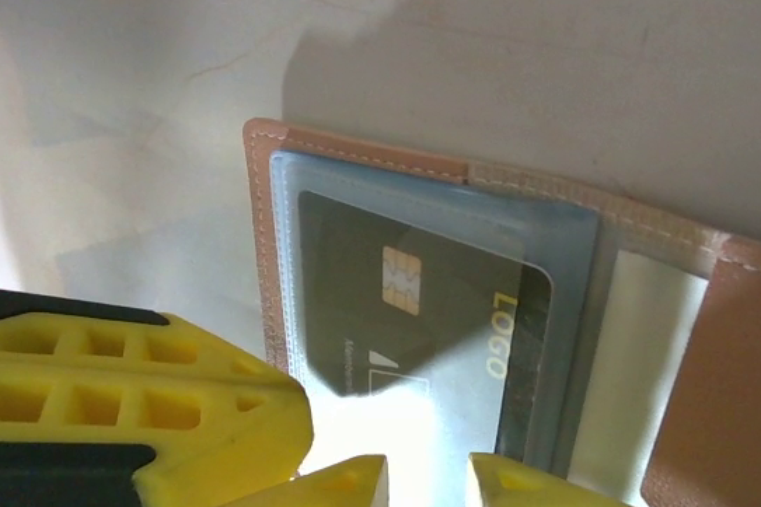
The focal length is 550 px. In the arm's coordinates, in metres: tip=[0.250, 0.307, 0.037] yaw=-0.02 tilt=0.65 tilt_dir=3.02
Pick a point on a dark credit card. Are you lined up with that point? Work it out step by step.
Dark credit card: pixel (443, 315)
Going straight down, the gripper lands at: (460, 450)
Error right in the image ≈ -0.004 m
Error up in the image ≈ 0.027 m
Image right, in the arm's axes = (cos(yaw), sin(yaw)) = (cos(-0.02), sin(-0.02)) = (1.000, -0.020)
Image up, in the arm's axes = (-sin(yaw), cos(yaw)) = (0.020, 1.000)
Move = error right * image right + error up * image up = -0.004 * (1.000, -0.020) + 0.027 * (0.020, 1.000) = (-0.003, 0.027) m
New position = tip + move = (0.250, 0.307) + (-0.003, 0.027) = (0.247, 0.334) m
Length of the move = sqrt((-0.003)^2 + 0.027^2) = 0.027 m
Lined up (within 0.02 m)? 0.027 >= 0.02, so no
